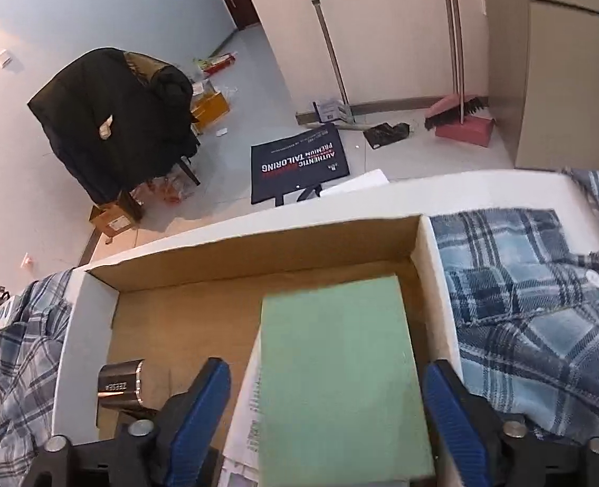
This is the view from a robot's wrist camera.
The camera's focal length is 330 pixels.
Measured from the camera, pixel (256, 94) is 78.8 inches away.
A string stretched from pixel (235, 237) to pixel (422, 463) would measure 5.5 inches.
Pixel (422, 463) has a depth from the camera of 3.7 inches.
The depth of pixel (484, 266) is 6.3 inches.
Measured from the camera, pixel (181, 447) is 2.5 inches away.
